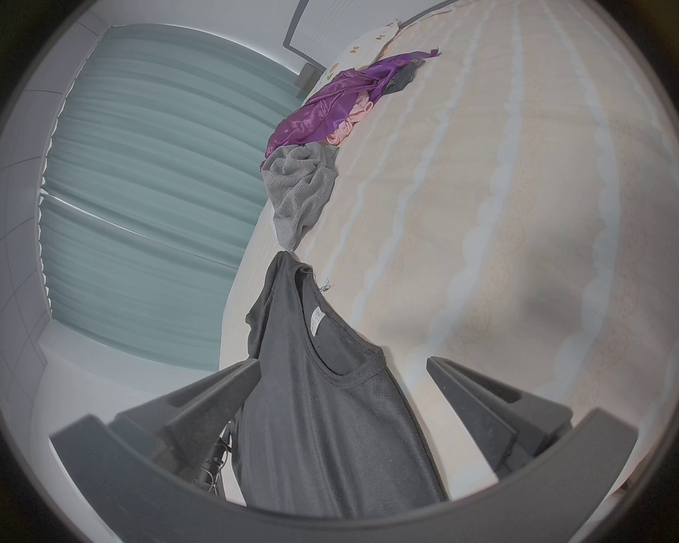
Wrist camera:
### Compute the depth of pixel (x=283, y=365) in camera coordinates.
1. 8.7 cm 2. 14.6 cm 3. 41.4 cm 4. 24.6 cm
4.

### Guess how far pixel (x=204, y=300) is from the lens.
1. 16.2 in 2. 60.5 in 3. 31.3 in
2.

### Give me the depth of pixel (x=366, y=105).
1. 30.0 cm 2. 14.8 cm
1.

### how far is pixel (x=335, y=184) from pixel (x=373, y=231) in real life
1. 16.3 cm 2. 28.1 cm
1.

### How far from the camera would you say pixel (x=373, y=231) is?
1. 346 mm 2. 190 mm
2.

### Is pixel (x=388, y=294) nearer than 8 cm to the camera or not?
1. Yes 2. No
2.

